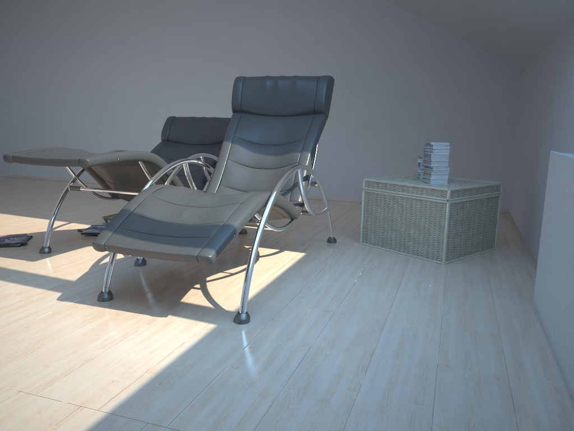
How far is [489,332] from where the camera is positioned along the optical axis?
224 centimetres

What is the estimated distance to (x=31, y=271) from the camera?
2.98 m

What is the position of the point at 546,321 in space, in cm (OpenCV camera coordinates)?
(117, 48, 225)

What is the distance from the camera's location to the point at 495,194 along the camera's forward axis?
3667 mm

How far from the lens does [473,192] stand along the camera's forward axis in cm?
348

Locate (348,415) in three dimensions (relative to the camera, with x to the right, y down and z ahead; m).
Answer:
(0.20, 0.63, 1.57)

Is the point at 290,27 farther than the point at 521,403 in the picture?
Yes

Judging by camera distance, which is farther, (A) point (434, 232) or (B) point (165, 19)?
(B) point (165, 19)

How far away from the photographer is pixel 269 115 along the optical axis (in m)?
3.63

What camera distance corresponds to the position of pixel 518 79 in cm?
519

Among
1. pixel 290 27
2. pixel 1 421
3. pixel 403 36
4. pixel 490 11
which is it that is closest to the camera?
pixel 1 421

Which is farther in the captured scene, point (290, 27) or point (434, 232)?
point (290, 27)

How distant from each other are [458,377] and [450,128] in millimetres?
4143

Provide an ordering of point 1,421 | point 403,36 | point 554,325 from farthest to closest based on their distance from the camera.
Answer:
point 403,36 → point 554,325 → point 1,421

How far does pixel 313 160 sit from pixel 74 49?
199 inches

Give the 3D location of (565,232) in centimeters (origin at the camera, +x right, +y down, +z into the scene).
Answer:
(113, 7, 202)

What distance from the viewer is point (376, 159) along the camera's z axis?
19.0 ft

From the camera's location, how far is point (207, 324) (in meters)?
2.26

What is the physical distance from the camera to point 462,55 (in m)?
5.33

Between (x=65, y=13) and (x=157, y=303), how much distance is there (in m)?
5.94

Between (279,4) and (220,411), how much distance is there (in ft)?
17.4

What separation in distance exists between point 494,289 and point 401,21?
12.1 ft

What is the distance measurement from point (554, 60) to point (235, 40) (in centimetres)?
387
